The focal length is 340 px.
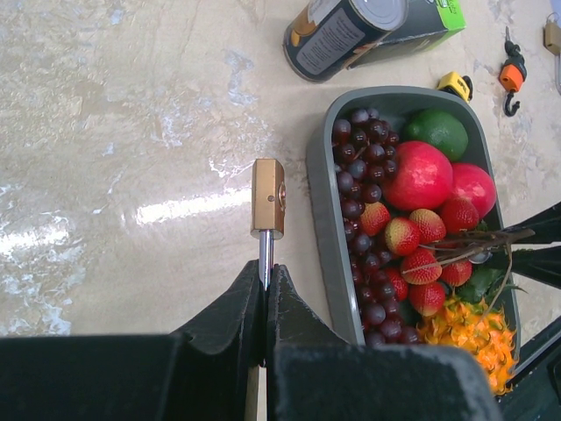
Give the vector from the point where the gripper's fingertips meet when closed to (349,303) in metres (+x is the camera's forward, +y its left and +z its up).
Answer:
(0.155, -0.064, -0.056)

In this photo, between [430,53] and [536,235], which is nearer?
[536,235]

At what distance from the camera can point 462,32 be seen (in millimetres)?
541

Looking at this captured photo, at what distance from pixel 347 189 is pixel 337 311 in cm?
11.9

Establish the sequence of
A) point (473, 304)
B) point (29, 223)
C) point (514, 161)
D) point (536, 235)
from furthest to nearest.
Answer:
point (514, 161) > point (473, 304) > point (536, 235) > point (29, 223)

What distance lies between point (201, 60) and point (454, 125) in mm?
294

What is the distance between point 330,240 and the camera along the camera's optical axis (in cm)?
32.0

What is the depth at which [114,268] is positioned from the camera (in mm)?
272

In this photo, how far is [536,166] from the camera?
0.61m

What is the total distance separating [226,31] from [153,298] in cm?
26.6

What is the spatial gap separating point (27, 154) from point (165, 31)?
6.30 inches

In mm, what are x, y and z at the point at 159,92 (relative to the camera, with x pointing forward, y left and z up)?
(304, 114, 108)

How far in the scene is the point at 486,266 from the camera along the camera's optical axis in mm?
364

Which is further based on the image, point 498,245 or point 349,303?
point 498,245

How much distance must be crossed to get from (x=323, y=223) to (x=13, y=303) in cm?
25.4

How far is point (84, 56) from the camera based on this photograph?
10.93 inches

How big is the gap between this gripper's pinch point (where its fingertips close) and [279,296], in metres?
0.05

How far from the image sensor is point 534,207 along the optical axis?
0.59 metres

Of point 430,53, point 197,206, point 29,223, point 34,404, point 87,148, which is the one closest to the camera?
point 34,404

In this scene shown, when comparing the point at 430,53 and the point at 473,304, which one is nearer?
the point at 473,304

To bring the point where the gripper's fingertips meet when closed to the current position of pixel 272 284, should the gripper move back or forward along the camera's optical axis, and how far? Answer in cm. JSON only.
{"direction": "back", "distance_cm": 3.5}

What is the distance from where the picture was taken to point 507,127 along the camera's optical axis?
1.887ft

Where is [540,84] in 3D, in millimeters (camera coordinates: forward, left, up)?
(649, -489, 247)

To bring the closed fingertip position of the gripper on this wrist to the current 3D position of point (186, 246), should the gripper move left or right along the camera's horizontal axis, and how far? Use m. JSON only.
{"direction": "left", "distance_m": 0.080}

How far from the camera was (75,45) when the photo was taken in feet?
0.90

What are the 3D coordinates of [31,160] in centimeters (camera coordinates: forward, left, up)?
(25.3, 19.1, 4.0)

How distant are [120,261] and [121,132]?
107 millimetres
